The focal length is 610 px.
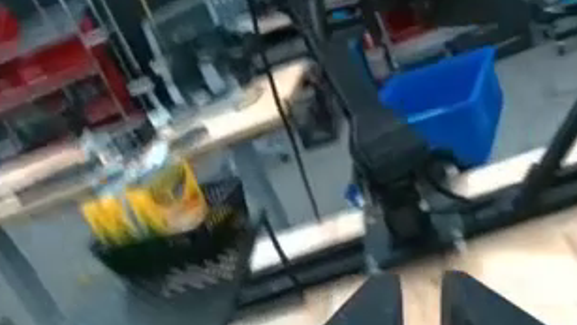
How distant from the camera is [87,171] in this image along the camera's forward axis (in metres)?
2.158

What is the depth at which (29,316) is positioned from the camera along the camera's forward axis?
2.963 meters

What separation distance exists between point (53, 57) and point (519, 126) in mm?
3013

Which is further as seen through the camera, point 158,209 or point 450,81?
point 450,81

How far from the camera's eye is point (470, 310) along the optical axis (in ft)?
0.275

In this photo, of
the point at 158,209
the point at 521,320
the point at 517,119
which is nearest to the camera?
the point at 521,320

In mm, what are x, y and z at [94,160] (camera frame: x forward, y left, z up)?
(2252, 671, 3)

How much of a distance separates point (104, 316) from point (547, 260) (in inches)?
17.93

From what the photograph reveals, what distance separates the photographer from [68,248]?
3.042 m

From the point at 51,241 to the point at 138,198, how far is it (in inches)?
101.55

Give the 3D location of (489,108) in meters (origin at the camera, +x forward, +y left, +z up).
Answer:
(1.948, -0.663, 0.180)

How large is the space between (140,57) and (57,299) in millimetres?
1870

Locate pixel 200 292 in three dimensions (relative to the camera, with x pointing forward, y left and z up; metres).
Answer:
(0.572, 0.080, -0.120)

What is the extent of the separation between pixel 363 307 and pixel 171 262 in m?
0.558

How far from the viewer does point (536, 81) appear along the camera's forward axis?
10.779 feet

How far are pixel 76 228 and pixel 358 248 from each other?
2.637 metres

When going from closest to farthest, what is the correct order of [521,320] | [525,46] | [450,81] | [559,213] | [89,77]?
1. [521,320]
2. [559,213]
3. [450,81]
4. [525,46]
5. [89,77]

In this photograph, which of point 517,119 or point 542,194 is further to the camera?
point 517,119

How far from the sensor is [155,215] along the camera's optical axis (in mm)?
611

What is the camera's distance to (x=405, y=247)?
0.717 m

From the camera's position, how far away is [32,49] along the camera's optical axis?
13.930ft

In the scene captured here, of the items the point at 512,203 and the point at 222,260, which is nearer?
the point at 222,260

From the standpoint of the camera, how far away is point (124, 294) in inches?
25.14
